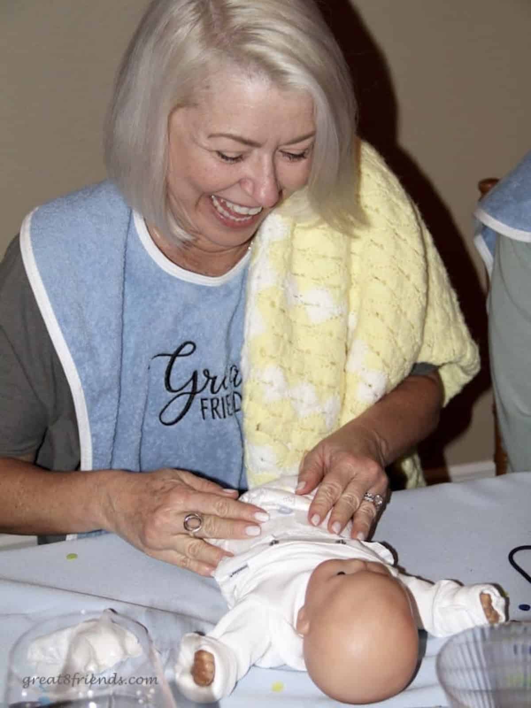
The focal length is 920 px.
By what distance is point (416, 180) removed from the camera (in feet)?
7.64

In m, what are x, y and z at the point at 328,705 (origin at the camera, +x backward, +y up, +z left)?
(-0.91, -0.35, -0.06)

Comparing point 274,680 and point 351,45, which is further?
point 351,45

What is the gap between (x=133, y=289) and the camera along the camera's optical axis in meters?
1.39

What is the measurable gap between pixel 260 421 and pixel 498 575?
462 millimetres

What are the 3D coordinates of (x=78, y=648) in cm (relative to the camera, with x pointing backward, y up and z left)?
(-79, -25, 16)

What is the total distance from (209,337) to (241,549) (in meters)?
0.43

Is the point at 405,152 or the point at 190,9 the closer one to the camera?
the point at 190,9

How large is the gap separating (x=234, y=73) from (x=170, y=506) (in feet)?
1.83

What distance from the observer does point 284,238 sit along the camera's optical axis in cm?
147

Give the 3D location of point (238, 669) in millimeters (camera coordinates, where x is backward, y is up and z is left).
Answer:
(-917, -313, 27)

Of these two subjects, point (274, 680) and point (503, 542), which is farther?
point (503, 542)

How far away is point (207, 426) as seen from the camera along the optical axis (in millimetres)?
1453

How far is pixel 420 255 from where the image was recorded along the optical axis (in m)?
1.49

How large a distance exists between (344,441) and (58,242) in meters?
0.50

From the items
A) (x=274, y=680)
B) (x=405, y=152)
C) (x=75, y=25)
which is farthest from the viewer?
(x=405, y=152)

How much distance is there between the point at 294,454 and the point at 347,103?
1.79 ft

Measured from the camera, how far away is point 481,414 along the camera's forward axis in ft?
8.49

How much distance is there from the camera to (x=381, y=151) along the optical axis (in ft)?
7.48

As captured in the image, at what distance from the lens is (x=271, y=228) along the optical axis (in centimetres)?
147

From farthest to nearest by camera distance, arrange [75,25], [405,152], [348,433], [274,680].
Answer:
[405,152]
[75,25]
[348,433]
[274,680]

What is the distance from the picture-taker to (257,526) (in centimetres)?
111

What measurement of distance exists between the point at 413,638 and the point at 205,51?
0.77 meters
